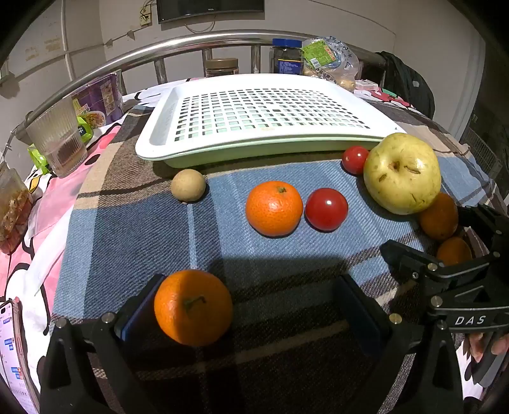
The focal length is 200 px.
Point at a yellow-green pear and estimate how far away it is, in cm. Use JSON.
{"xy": [402, 174], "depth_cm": 10.6}
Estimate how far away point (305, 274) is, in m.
0.115
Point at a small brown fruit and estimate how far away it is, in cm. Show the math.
Pixel: (188, 185)
Edges: (179, 200), (198, 171)
Size in pixels = sqrt((198 - 179)^2 + (200 - 171)^2) = 35 px
Physical size ≈ 2.6 cm
Depth = focal length * physical size / size in pixels = 200 * 2.6 / 35 = 14.9 cm
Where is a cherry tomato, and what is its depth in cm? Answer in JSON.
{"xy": [326, 209], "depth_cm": 11.9}
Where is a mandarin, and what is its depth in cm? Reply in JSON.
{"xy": [274, 209], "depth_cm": 11.4}
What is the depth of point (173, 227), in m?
0.135
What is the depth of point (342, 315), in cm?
9.7
